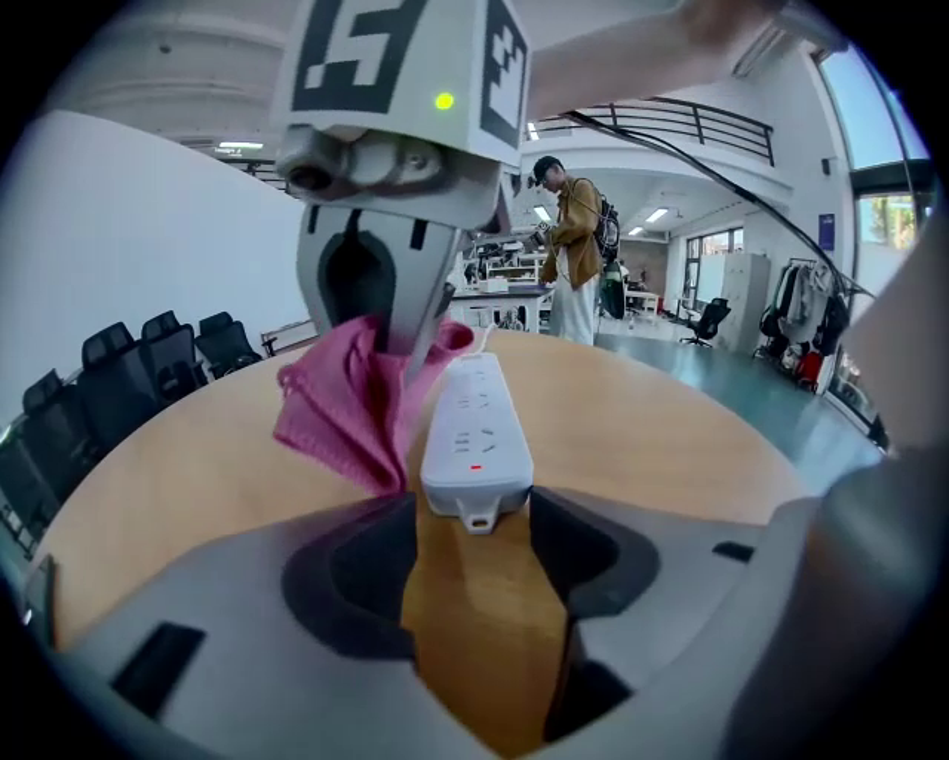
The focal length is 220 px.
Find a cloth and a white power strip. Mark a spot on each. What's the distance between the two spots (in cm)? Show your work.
Cloth: at (350, 410), depth ≈ 10.6 cm
White power strip: at (475, 431), depth ≈ 11.0 cm
Difference in the image plane ≈ 6.4 cm
Depth difference = 11.0 - 10.6 = 0.4 cm
Total distance = √(difference in the image plane² + depth difference²) = √(6.4² + 0.4²) = 6.4 cm
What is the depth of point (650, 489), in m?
0.11
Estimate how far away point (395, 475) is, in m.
0.11
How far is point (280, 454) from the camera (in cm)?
16.5
